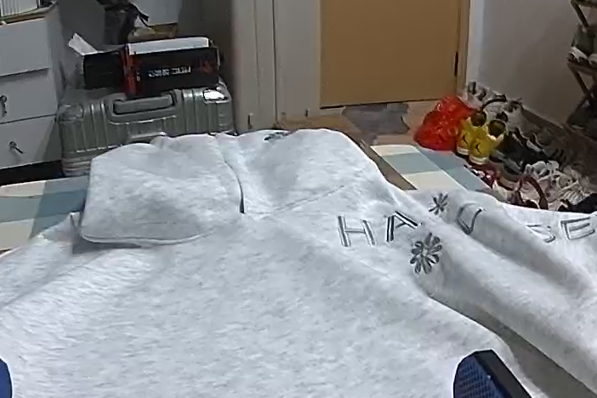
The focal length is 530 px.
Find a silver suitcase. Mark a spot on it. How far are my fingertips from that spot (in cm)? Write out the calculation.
Where the fingertips would meet: pixel (229, 347), depth ≈ 13.1 cm
Silver suitcase: pixel (101, 121), depth ≈ 124.5 cm
Ahead = object depth − fingertip depth = 124.5 − 13.1 = 111.4 cm
Right of the fingertips ≈ -31.3 cm
Down from the fingertips ≈ -25.0 cm
Total distance = √(ahead² + right² + down²) = √(111.4² + (-31.3)² + (-25.0)²) = 118.4 cm
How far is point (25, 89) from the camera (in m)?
1.398
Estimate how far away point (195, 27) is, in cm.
184.3
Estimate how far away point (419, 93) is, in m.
2.164
